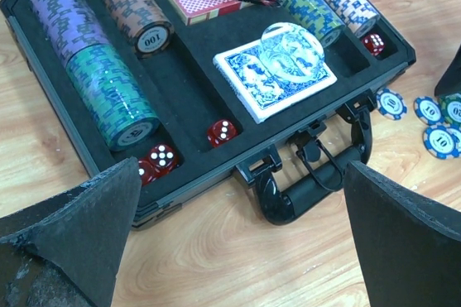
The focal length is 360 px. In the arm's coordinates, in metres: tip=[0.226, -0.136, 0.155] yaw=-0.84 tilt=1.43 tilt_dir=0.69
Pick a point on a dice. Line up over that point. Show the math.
Dice: pixel (222, 131)
Going straight down, the gripper lands at: (194, 245)
Offset right in the picture ~ 0.009 m
Offset up in the picture ~ 0.074 m
Picture right, in the arm's axes = (cos(yaw), sin(yaw)) = (cos(-0.84), sin(-0.84)) = (0.667, -0.745)
Picture up, in the arm's axes = (-sin(yaw), cos(yaw)) = (0.745, 0.667)
Move = offset right * picture right + offset up * picture up = 0.009 * (0.667, -0.745) + 0.074 * (0.745, 0.667) = (0.061, 0.043) m
New position = tip + move = (0.226, -0.136) + (0.061, 0.043) = (0.287, -0.093) m
Length of the move = sqrt(0.061**2 + 0.043**2) = 0.075 m
Lined up before the move (within 0.02 m)? 0.075 >= 0.02, so no
